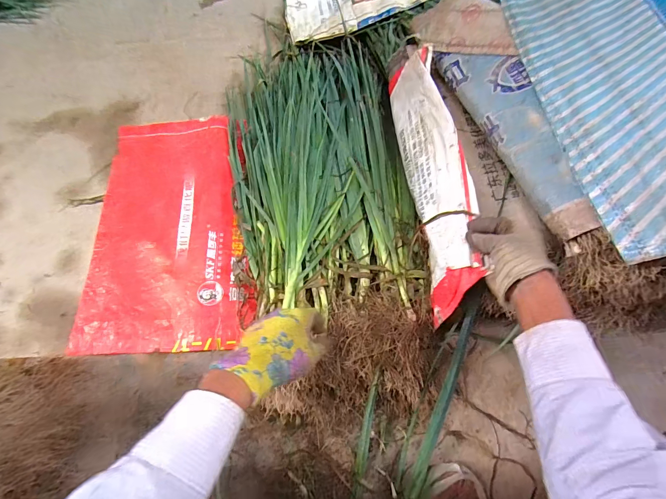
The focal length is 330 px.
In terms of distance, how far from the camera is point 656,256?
36.5 cm

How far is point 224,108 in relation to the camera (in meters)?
0.83

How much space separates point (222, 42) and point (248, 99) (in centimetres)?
28.2

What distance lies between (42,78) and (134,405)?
2.913ft

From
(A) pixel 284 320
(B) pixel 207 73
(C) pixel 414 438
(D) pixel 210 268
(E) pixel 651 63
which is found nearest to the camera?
(A) pixel 284 320

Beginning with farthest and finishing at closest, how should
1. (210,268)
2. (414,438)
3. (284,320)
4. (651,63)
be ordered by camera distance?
(210,268) > (414,438) > (651,63) > (284,320)

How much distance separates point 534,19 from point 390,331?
1.853ft

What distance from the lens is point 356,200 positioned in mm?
630

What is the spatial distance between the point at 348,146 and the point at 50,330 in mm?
696

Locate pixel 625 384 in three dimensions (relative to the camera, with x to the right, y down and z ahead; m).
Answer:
(0.585, 0.271, 0.655)

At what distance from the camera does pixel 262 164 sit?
2.239 ft

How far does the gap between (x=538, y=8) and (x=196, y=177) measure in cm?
71.7

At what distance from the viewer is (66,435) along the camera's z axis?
0.53m

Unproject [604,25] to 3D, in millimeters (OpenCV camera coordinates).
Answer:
(383, -317, 462)

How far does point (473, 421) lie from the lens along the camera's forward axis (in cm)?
58.9

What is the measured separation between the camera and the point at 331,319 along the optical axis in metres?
0.53

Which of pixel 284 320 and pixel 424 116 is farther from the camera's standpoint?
pixel 424 116

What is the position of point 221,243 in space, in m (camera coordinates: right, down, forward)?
(-0.233, -0.012, 0.682)

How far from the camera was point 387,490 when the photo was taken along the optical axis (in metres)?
0.55

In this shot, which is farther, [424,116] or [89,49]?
[89,49]

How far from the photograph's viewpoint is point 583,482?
0.25 metres

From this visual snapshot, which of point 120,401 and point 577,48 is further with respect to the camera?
point 120,401

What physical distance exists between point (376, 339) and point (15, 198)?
2.873ft
